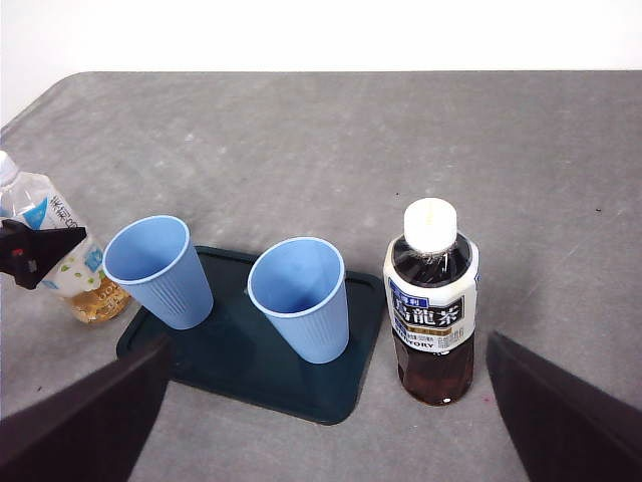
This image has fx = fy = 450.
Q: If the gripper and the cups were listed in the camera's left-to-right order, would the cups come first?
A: Yes
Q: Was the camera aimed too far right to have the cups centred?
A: Yes
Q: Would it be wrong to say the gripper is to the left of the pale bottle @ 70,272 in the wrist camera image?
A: Yes
